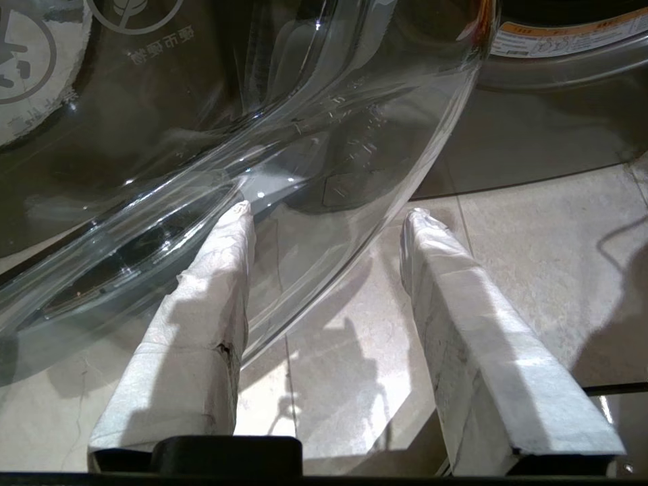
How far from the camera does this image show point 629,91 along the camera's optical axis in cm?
61.5

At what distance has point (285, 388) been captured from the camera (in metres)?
0.71

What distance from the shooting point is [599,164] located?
0.83 m

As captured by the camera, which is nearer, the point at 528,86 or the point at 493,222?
the point at 528,86

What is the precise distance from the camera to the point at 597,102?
62.1cm

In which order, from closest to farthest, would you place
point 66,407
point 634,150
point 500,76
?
point 500,76 → point 66,407 → point 634,150

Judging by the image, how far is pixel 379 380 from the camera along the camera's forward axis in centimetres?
72.1

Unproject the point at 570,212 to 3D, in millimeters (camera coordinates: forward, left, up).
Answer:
(837, -448, 56)

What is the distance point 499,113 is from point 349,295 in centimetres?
36.6

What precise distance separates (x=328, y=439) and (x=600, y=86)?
622 mm

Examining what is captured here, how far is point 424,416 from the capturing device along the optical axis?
2.305 ft

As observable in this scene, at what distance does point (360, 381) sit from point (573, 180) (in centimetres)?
55.2

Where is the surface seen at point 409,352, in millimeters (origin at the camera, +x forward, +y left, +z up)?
(739, -140, -183)

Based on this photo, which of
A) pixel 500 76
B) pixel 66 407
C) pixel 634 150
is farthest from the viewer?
pixel 634 150

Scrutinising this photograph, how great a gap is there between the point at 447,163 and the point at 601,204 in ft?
1.15

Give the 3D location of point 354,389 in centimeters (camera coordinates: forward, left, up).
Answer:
(71.5, -4.7, -24.0)

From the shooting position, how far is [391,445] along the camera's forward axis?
0.69 meters

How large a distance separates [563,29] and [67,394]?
0.85m

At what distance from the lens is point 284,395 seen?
70.9cm

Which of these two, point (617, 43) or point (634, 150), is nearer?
point (617, 43)

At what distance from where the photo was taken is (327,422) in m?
0.70

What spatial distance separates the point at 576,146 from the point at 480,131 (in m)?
0.22
